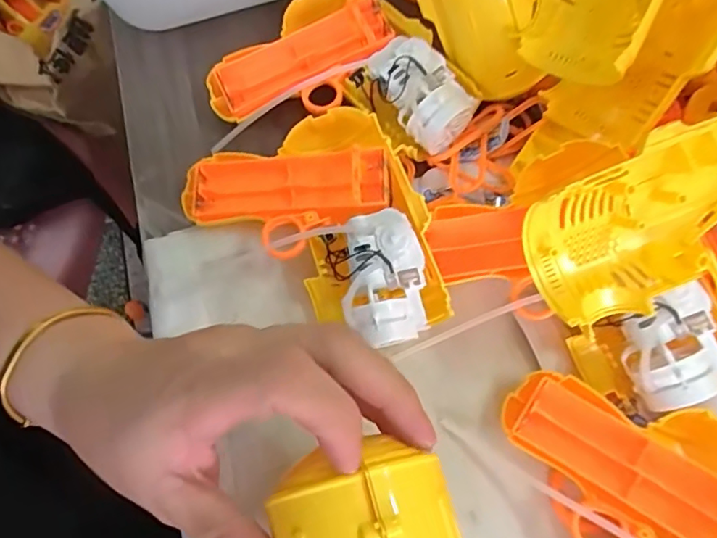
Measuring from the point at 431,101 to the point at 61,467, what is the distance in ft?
0.916

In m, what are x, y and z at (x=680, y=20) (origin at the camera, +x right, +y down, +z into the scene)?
(0.165, -0.128, 0.295)

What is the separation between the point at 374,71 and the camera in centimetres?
33.3

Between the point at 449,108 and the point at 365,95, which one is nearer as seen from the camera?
the point at 449,108

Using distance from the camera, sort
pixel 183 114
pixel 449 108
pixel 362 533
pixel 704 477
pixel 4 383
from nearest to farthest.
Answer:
pixel 362 533
pixel 4 383
pixel 704 477
pixel 449 108
pixel 183 114

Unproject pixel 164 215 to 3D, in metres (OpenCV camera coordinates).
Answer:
(-0.116, -0.032, 0.322)

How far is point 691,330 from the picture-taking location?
26.7cm

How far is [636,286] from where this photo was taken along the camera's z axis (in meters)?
0.255

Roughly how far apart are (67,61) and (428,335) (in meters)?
0.483

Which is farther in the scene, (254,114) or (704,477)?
(254,114)

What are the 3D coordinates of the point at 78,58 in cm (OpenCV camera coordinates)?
(-29.0, -21.8, 55.4)

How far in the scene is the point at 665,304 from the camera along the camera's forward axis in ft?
0.868

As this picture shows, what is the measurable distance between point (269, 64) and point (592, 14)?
7.24 inches

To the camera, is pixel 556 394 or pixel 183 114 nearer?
pixel 556 394

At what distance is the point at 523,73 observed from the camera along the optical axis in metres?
0.325

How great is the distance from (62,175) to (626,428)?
63.2 centimetres

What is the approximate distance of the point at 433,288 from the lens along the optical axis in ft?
0.971

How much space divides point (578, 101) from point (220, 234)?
0.221 meters

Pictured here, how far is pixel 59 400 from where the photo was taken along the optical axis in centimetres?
20.4

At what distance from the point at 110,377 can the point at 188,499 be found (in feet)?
0.173

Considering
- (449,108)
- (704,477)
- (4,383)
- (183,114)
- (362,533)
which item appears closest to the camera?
(362,533)

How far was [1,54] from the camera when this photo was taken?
0.578 m

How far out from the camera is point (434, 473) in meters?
0.177
